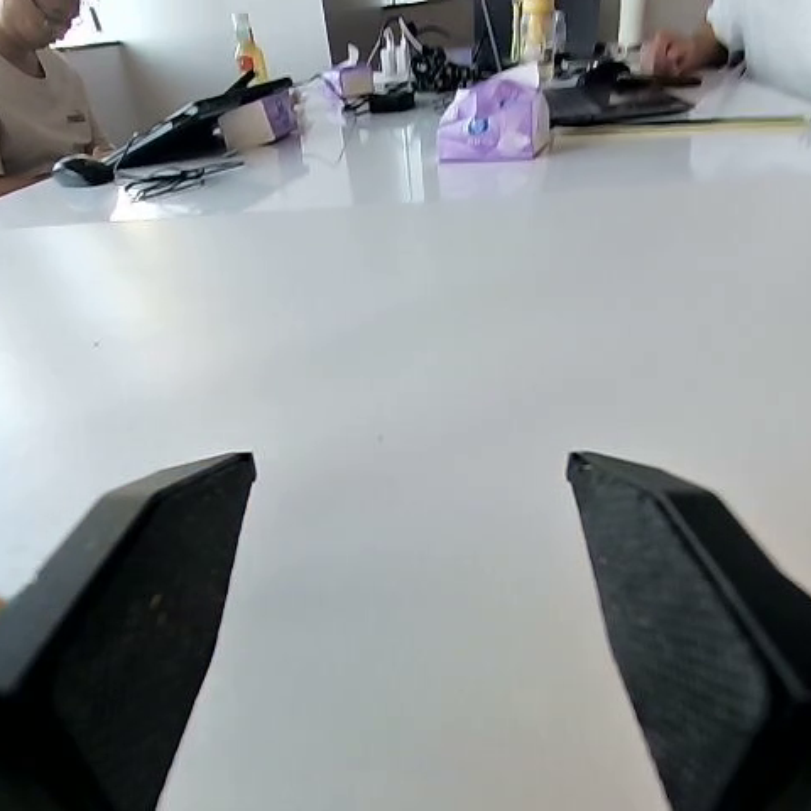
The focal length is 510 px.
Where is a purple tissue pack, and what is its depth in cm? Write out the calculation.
Pixel: (495, 119)
Edges: (441, 119), (548, 119)
Apparent span = 548 - 441 = 107 px
Real span ≈ 12.6 cm
Distance = focal length · real span / apparent span = 510 · 12.6 / 107 = 60.1 cm
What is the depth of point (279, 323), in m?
0.32
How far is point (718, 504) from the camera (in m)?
0.07
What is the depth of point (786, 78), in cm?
79.4
